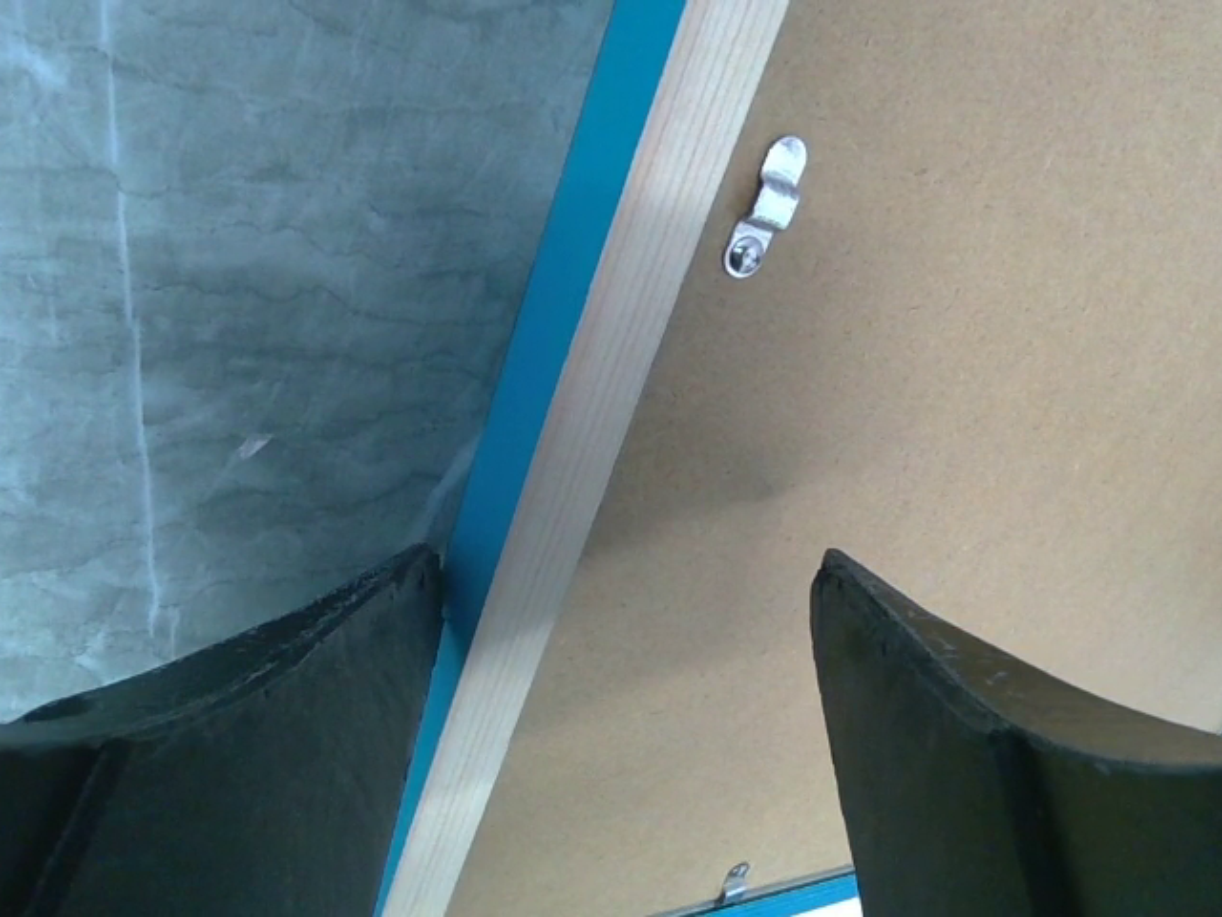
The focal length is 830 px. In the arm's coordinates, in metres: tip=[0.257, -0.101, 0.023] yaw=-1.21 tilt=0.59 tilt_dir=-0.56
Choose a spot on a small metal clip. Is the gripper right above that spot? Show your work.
Small metal clip: at (768, 218)
Going straight down, the gripper lands at: (599, 531)
Gap right in the picture ≈ 0.030 m
Gap up in the picture ≈ 0.057 m
Picture right, in the arm's axes = (cos(yaw), sin(yaw)) = (cos(-1.21), sin(-1.21)) = (0.353, -0.936)
Picture up, in the arm's axes = (-sin(yaw), cos(yaw)) = (0.936, 0.353)
Move = gap right × picture right + gap up × picture up = 0.030 × (0.353, -0.936) + 0.057 × (0.936, 0.353) = (0.064, -0.008) m
Target = tip + move = (0.257, -0.101) + (0.064, -0.008) = (0.321, -0.109) m
Length of the move = √(0.064² + (-0.008)²) = 0.064 m
Lined up (within 0.02 m)? 0.064 ≥ 0.02, so no
